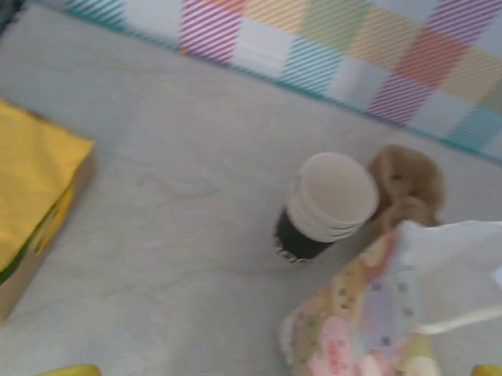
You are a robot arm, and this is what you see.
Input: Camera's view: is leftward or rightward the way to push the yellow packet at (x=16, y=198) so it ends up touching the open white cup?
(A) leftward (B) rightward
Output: B
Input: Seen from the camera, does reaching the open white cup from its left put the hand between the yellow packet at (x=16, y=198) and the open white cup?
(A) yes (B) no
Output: A
